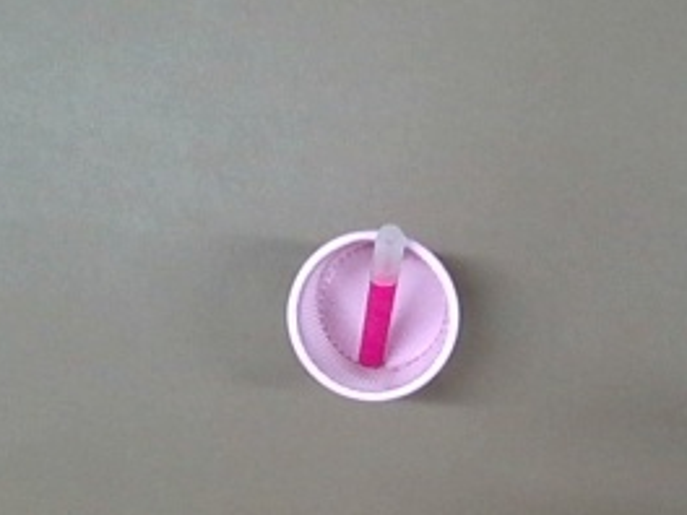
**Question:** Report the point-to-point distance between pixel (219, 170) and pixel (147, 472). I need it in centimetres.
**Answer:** 19.5 cm.

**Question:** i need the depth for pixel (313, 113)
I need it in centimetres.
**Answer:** 63.1 cm.

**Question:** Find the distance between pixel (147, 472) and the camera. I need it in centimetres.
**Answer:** 64.3 cm.

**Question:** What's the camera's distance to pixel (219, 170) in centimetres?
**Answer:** 63.7 cm.

